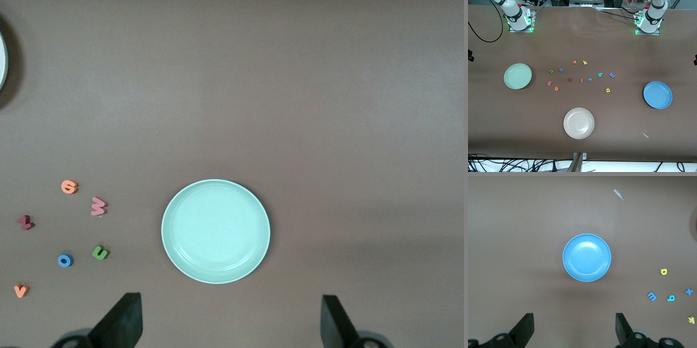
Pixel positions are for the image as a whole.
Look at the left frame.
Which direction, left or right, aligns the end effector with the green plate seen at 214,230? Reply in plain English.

Left, as far as I can tell.

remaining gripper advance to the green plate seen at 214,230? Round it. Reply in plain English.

Close to 0.41 meters.

